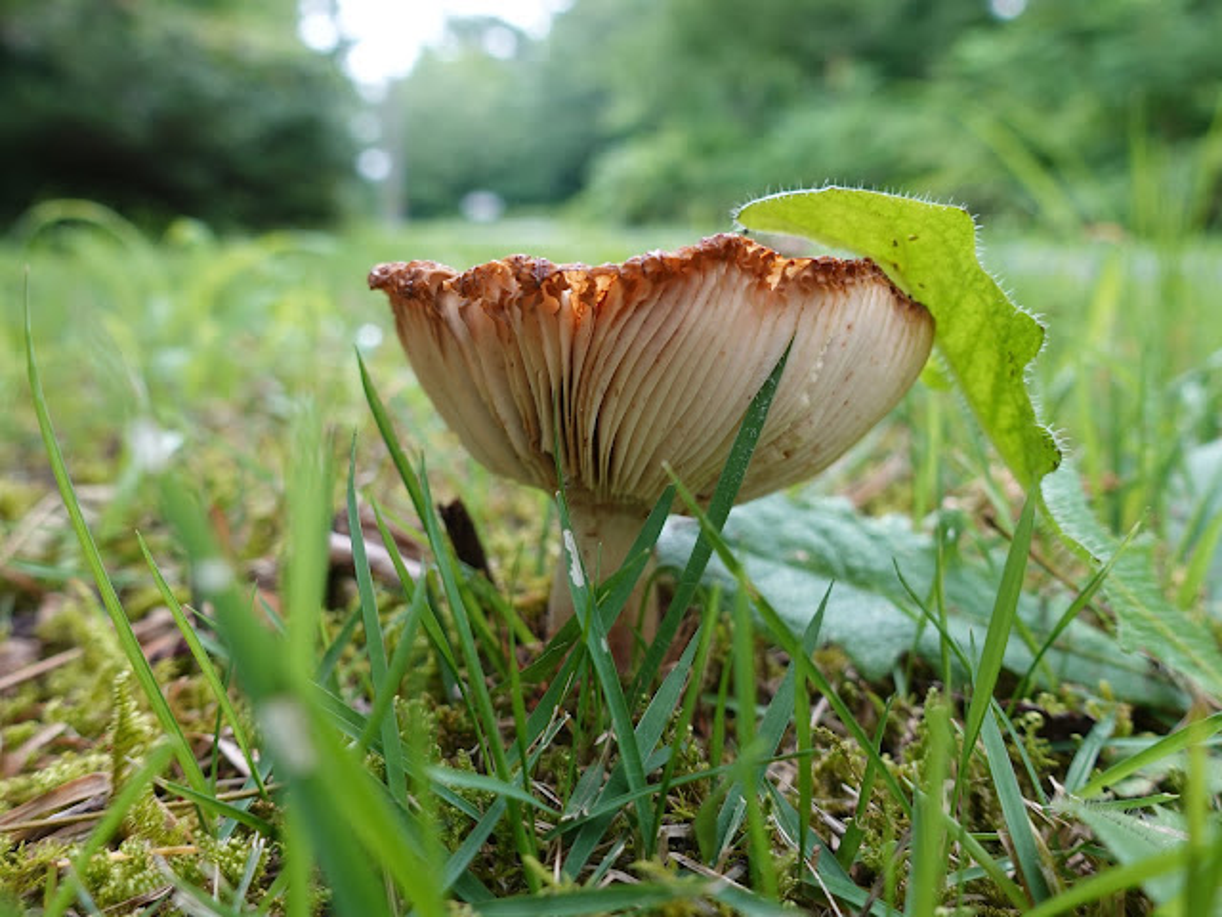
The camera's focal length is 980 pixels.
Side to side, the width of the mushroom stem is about 1.4 centimetres.
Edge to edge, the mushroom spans 6.1 centimetres.
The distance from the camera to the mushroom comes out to 11.6 centimetres.
